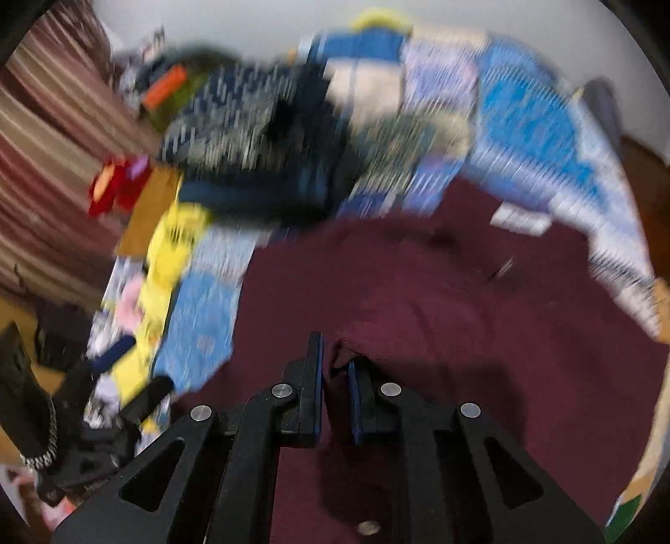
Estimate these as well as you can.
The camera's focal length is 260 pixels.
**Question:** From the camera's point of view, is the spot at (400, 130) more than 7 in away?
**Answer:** Yes

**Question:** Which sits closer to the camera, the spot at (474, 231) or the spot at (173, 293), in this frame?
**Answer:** spot at (474, 231)

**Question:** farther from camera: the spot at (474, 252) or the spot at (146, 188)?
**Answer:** spot at (146, 188)

